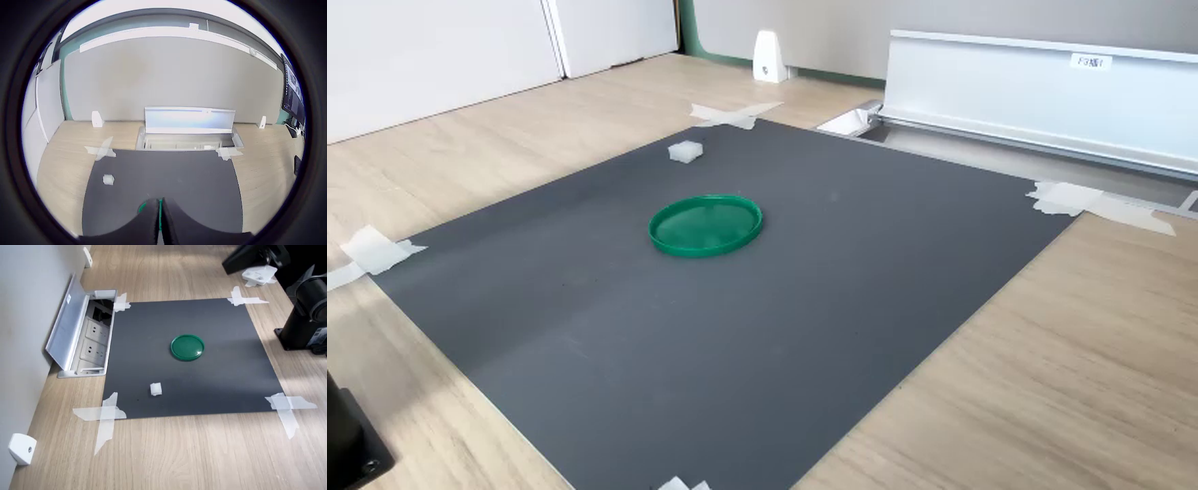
lens-to-white terminal at (108, 179) distance (centimeters) ... 31.1
the surface at (68, 178) z-depth (centimeters) ... 28.5
the surface at (209, 63) distance from lens (centimeters) ... 37.2
